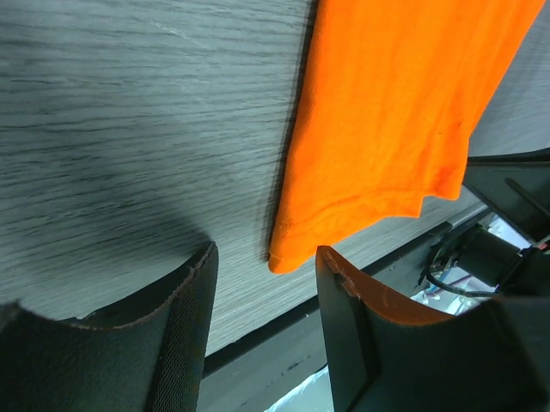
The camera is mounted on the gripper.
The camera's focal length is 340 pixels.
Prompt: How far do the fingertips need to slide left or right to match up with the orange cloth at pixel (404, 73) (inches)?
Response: Right: 2.8 inches

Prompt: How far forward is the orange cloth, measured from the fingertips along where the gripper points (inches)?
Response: 3.3 inches

